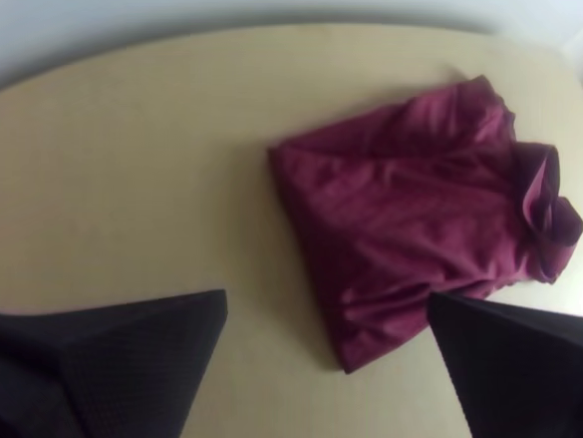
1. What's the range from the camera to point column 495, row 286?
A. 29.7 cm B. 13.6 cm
A
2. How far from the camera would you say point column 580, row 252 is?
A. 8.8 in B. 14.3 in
B
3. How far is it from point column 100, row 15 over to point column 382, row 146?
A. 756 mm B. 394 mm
B
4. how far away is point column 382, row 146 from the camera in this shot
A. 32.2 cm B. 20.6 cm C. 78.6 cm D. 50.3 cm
A
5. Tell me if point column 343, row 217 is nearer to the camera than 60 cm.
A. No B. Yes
B
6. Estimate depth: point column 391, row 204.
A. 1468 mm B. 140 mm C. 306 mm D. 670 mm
C
